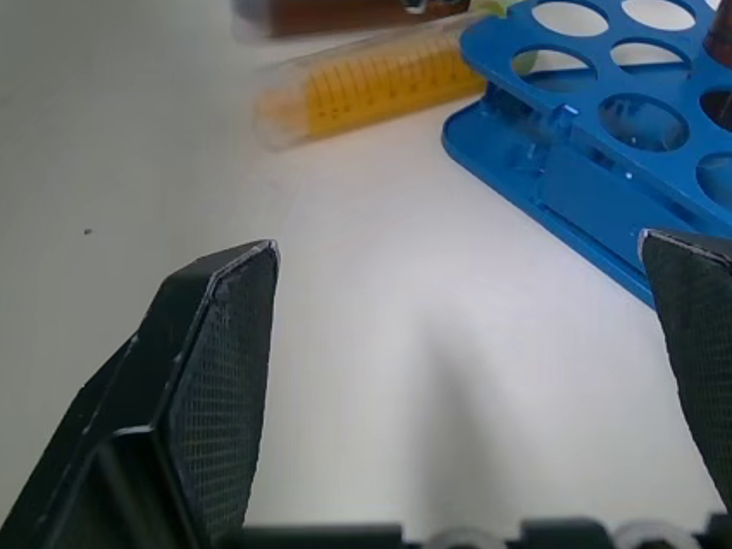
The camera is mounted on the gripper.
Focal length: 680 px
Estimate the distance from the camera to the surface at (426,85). Approx. 26 cm.
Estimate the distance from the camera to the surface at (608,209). Approx. 20 cm.
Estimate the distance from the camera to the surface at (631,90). Approx. 20 cm.
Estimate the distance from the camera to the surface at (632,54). Approx. 23 cm.
